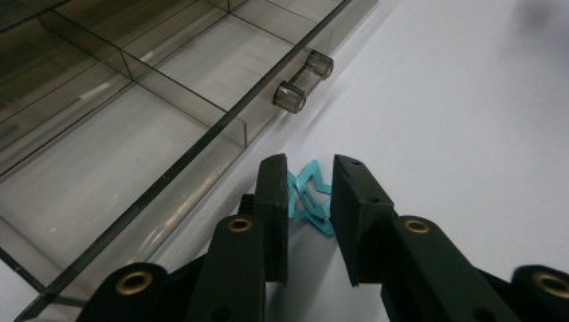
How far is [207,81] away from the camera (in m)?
0.143

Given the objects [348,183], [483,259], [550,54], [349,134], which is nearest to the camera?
[348,183]

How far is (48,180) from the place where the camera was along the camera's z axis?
0.111 meters

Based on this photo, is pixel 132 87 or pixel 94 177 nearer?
pixel 94 177

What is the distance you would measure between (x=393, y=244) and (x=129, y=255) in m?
0.083

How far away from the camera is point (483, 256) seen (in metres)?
0.108

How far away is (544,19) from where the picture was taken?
0.640ft

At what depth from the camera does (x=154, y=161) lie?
0.118 meters

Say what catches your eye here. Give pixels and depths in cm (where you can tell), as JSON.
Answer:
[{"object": "clear bar handle", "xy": [302, 81]}, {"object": "small teal star-shaped clip", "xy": [310, 195], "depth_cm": 11.3}]

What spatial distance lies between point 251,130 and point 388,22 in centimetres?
12.6

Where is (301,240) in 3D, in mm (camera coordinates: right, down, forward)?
(6, 29, 106)

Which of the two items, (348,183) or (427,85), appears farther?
(427,85)

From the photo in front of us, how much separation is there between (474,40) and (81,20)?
228mm

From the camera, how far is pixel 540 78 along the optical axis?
16.3 centimetres

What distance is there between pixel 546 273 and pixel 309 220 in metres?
0.068

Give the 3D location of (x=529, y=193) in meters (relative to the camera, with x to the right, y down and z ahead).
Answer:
(0.104, 0.014, 0.123)

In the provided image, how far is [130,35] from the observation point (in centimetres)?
15.6

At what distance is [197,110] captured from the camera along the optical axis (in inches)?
4.82
